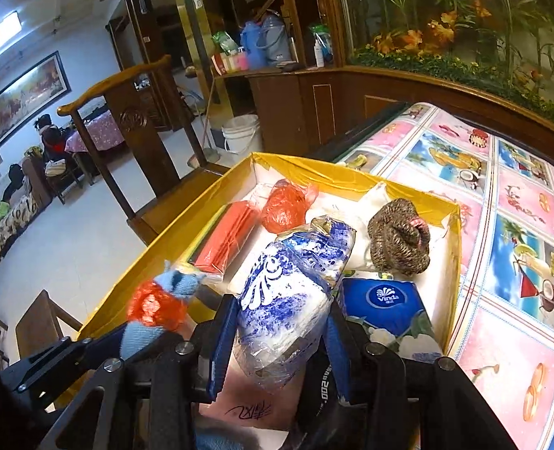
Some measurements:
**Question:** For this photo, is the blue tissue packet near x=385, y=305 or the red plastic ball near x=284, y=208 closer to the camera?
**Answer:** the blue tissue packet

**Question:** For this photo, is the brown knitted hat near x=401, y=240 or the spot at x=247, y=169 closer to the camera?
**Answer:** the brown knitted hat near x=401, y=240

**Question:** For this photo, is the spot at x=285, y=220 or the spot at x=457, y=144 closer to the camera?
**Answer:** the spot at x=285, y=220

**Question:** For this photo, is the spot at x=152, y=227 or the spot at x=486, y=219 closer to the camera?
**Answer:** the spot at x=486, y=219

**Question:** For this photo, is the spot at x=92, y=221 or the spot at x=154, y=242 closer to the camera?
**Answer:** the spot at x=154, y=242

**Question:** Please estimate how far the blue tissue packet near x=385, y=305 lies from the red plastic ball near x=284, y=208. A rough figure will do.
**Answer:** 5 inches

